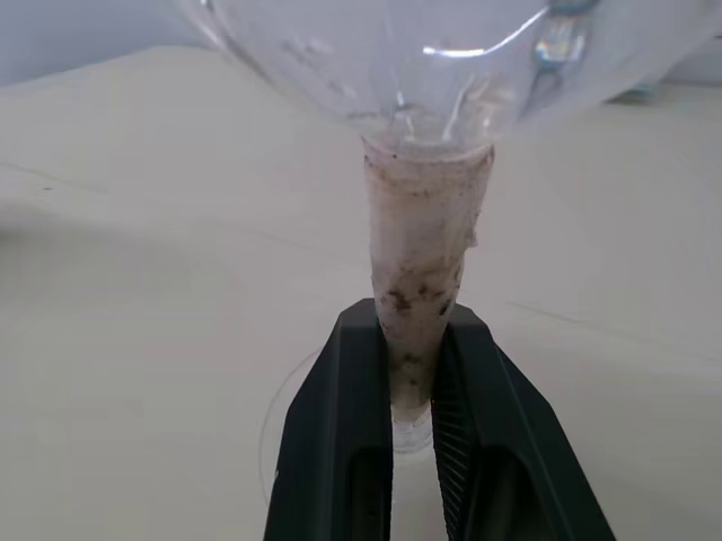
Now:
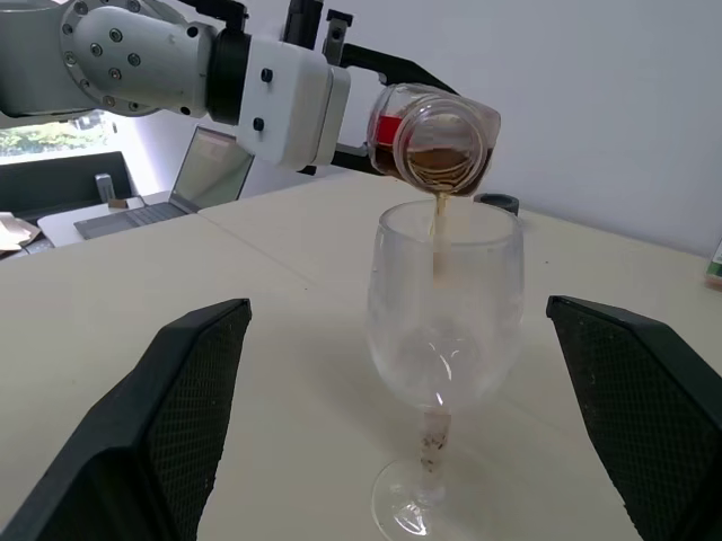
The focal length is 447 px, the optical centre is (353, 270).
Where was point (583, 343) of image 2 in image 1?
on the gripper
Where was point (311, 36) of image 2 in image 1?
out of view
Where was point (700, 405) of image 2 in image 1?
on the gripper
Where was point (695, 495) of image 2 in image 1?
on the gripper
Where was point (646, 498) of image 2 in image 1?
on the gripper
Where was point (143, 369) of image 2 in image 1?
on the gripper
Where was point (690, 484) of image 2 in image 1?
on the gripper
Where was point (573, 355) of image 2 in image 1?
on the gripper
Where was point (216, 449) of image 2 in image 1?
on the gripper
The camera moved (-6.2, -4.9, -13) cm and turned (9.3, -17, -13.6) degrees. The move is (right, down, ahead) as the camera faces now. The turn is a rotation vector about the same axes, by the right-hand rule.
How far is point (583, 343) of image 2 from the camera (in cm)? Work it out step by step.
In image 1: it moves with the camera, so can't triangulate
Estimated depth ≈ 8.7 cm
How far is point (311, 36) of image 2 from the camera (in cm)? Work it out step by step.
In image 1: out of view, so can't triangulate
Estimated depth ≈ 20.7 cm
